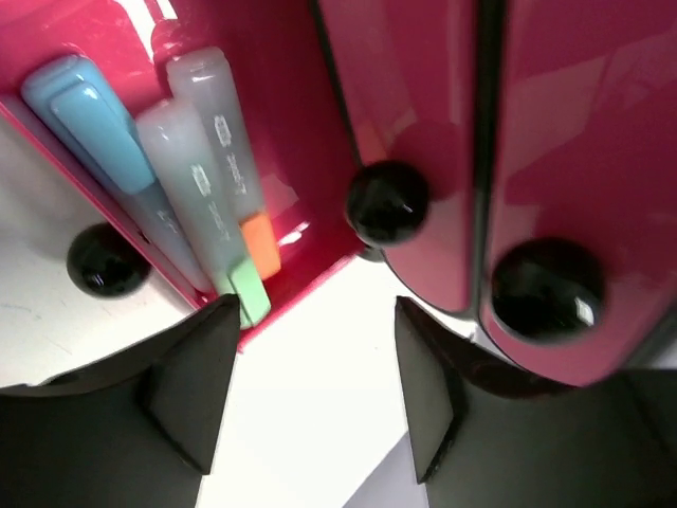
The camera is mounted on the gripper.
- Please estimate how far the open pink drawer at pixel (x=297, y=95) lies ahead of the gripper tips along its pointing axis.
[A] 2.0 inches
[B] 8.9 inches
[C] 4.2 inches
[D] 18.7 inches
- C
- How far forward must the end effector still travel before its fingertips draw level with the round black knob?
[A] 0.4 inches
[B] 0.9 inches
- B
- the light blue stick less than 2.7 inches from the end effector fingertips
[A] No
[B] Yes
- A
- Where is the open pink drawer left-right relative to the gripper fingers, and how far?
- 0.4 inches to the left.
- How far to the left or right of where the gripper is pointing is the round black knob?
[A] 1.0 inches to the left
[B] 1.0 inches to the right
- B
